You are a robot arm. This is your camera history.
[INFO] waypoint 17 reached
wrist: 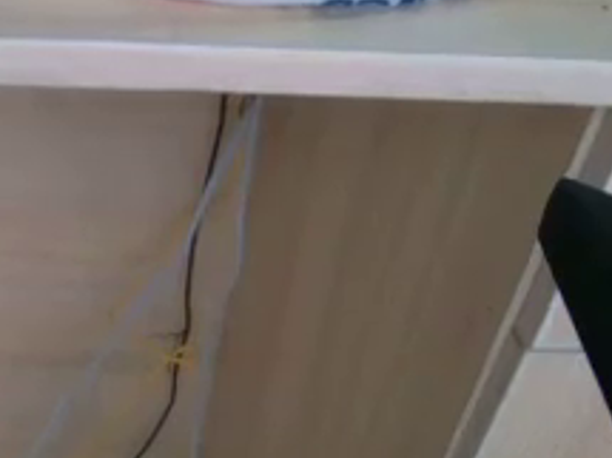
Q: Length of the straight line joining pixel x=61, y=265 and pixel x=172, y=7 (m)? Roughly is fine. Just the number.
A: 0.63
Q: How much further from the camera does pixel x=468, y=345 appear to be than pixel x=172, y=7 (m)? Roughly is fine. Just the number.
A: 0.14
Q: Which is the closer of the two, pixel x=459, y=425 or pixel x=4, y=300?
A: pixel x=459, y=425
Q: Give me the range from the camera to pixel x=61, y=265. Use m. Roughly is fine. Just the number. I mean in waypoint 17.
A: 0.95
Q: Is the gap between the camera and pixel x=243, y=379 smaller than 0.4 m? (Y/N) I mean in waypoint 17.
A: N.
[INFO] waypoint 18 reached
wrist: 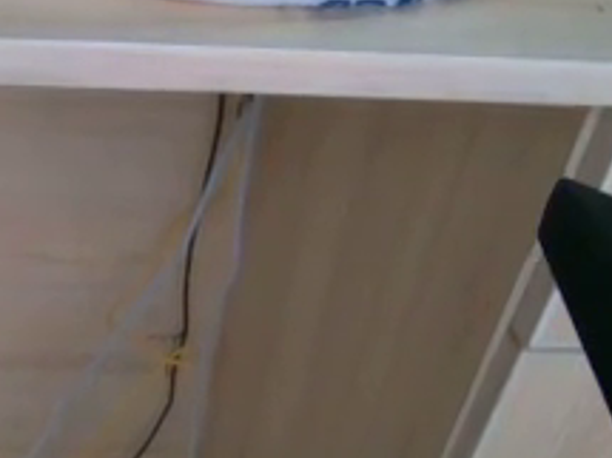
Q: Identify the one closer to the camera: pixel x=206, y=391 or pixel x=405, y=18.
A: pixel x=405, y=18
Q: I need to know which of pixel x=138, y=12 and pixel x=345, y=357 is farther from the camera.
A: pixel x=345, y=357
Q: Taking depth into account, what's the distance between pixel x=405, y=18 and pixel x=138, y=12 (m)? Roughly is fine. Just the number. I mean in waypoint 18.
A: 0.11
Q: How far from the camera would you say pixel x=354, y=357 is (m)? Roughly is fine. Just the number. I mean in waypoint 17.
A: 0.66
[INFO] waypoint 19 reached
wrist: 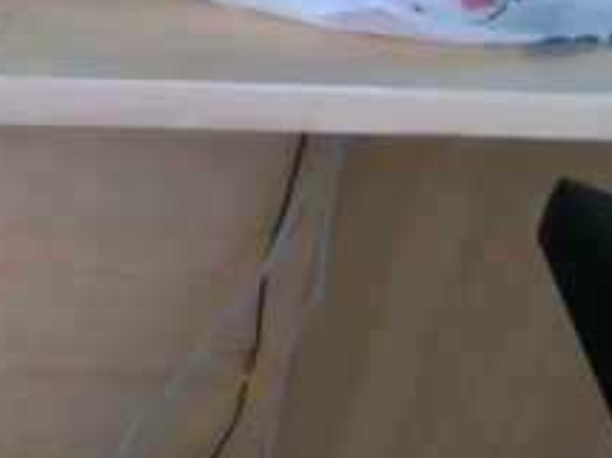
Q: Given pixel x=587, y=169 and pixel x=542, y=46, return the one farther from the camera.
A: pixel x=587, y=169
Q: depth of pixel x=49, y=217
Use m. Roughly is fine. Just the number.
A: 0.89
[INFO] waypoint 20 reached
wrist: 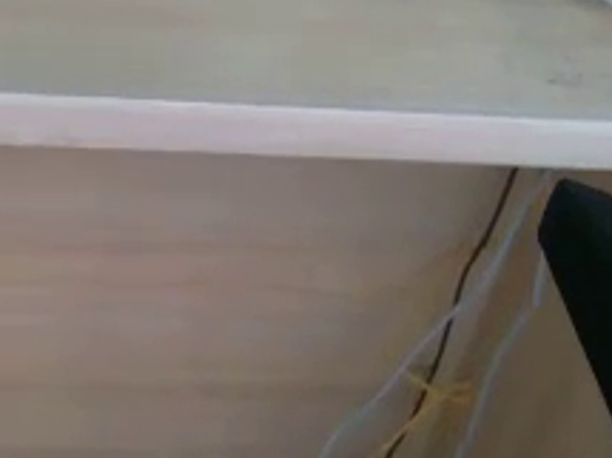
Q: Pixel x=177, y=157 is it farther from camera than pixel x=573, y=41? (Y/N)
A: Y.
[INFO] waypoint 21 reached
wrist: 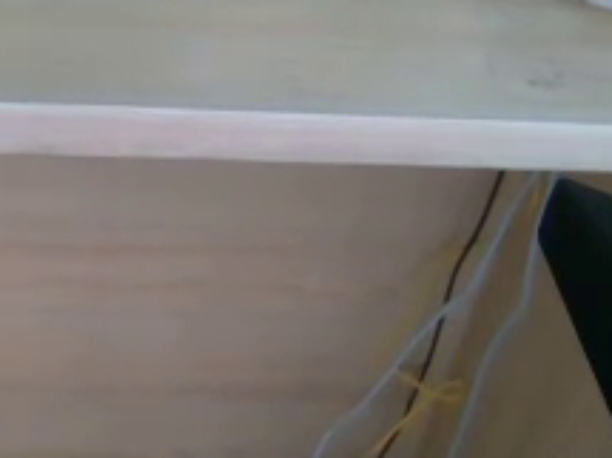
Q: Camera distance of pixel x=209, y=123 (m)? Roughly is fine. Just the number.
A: 0.31
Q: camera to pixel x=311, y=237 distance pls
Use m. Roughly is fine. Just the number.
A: 0.94
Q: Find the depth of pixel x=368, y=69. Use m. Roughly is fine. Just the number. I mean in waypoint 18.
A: 0.38
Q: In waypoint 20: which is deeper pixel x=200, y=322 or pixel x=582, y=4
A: pixel x=200, y=322
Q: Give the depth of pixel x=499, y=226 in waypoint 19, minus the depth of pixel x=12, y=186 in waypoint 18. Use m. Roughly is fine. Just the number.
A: -0.25
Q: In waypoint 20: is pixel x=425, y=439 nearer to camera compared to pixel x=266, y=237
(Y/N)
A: N.
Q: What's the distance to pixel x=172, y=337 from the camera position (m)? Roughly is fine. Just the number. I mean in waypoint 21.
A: 0.98
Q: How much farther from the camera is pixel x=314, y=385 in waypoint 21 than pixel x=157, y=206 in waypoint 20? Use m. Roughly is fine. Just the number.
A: 0.20
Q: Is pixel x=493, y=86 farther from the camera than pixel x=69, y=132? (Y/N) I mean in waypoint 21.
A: Y.
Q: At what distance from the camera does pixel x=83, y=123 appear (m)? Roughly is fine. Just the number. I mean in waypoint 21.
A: 0.29
